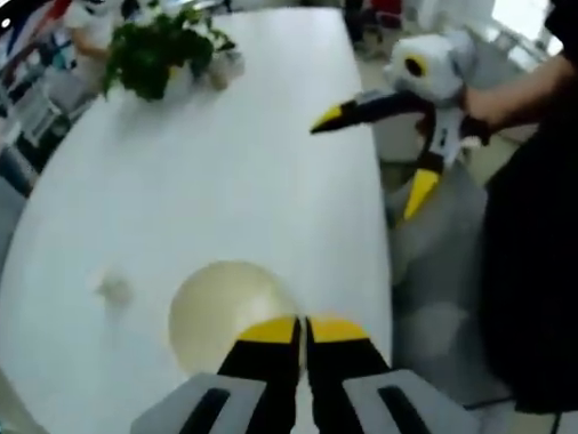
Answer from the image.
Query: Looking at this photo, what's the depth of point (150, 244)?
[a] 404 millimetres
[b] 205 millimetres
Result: [a]
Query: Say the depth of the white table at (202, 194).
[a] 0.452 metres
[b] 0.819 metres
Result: [a]
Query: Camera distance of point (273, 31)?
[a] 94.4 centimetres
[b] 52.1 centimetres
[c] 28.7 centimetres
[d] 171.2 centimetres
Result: [a]
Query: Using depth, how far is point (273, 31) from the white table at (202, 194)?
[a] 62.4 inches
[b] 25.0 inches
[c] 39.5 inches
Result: [c]
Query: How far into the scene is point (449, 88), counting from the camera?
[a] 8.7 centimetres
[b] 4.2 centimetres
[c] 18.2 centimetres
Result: [c]
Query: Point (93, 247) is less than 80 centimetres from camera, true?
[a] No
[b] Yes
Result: [b]
